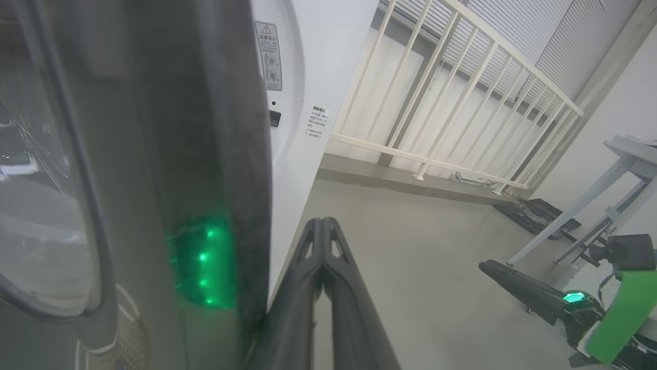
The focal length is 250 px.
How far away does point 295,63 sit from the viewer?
1.096 feet

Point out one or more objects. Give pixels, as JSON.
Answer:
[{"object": "white railing", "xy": [436, 103]}]

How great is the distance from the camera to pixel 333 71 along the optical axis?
1.126ft

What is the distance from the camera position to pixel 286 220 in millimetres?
449

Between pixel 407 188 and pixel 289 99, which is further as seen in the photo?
pixel 407 188

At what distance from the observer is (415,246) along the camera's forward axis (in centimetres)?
101.7

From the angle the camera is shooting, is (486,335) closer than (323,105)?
No

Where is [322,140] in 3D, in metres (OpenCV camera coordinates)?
(-0.009, -0.059, 0.392)

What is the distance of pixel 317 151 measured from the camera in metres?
0.400

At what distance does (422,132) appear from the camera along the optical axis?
150.6 centimetres

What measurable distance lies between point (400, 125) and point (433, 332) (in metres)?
1.053

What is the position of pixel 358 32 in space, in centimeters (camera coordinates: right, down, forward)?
(3.9, -18.7, 32.3)

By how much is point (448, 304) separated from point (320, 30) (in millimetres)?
857

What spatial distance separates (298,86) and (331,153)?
42.66 inches

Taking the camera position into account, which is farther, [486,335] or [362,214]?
[362,214]

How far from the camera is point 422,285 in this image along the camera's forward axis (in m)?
0.837

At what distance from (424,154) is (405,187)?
0.954ft

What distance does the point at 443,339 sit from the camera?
678mm
